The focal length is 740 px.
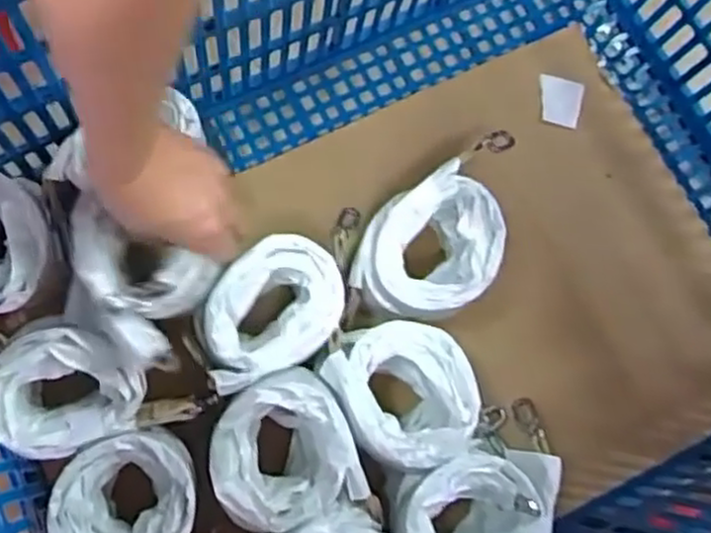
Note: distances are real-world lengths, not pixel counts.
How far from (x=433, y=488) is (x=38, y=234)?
328mm

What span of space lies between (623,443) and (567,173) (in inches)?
9.14

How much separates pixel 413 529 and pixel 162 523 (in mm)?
165

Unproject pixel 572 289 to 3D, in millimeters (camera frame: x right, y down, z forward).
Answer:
(183, 19, 668)

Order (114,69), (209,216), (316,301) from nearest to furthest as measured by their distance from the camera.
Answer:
(114,69)
(209,216)
(316,301)

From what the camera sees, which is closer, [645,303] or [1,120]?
[1,120]

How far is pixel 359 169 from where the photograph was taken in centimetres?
71.8

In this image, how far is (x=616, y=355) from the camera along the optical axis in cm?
65.5

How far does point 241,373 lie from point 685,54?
48.8 cm

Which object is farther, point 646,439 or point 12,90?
point 646,439

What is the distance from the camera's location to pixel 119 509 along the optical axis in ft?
1.779

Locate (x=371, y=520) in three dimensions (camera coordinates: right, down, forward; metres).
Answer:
(0.009, 0.173, 0.522)

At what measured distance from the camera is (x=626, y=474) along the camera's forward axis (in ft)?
2.049

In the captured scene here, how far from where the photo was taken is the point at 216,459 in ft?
1.637

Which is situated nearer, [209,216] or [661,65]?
[209,216]

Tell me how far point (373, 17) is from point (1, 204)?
0.348 meters

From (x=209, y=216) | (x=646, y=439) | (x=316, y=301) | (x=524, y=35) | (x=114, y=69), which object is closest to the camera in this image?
(x=114, y=69)

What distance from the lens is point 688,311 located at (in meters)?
0.669

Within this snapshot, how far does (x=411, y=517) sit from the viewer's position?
502mm

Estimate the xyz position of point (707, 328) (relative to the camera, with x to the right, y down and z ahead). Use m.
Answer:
(0.292, 0.051, 0.669)

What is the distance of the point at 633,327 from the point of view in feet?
2.167

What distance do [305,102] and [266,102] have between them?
1.38 inches

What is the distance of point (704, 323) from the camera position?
0.670m
